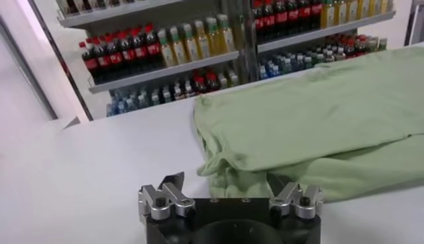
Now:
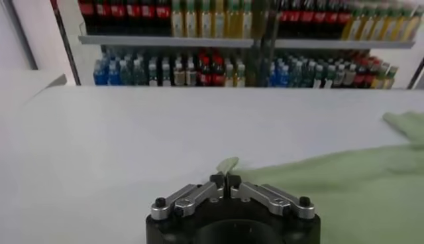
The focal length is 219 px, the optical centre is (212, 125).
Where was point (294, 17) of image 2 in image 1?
[270, 21]
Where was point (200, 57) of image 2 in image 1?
[195, 78]
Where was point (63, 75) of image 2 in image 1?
[76, 118]
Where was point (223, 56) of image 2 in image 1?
[216, 72]
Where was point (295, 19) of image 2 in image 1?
[272, 22]
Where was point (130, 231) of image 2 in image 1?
[128, 201]
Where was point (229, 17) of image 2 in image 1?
[212, 37]
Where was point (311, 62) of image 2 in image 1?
[299, 56]
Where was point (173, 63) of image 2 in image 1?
[173, 90]
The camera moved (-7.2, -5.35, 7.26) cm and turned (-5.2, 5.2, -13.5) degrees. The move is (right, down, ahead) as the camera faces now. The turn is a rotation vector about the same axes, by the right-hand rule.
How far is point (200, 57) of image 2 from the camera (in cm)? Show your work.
In image 1: (195, 78)
Lens distortion: small
Corrected for the turn = (195, 78) rotated by (5.2, -5.2, 13.5) degrees = (189, 51)
Shift in x = 189 - 200 = -11 px
Pixels from centre = 189 - 212 = -23 px
Depth = (focal length * move right - pixels from centre * move ahead) / shift = (219 * (-7.2) - (-23) * 7.26) / (-11) = (-1576.8 - (-166.98)) / (-11) = -1409.82 / (-11) = 128.2 cm
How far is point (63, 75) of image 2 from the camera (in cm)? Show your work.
In image 1: (76, 118)
Lens distortion: small
Corrected for the turn = (76, 118) rotated by (5.2, -5.2, 13.5) degrees = (53, 60)
Shift in y = 60 - 75 = -15 px
Pixels from centre = 60 - 125 = -65 px
Depth = (focal length * move down - pixels from centre * move ahead) / shift = (219 * (-5.35) - (-65) * 7.26) / (-15) = (-1171.65 - (-471.9)) / (-15) = -699.75 / (-15) = 46.6 cm
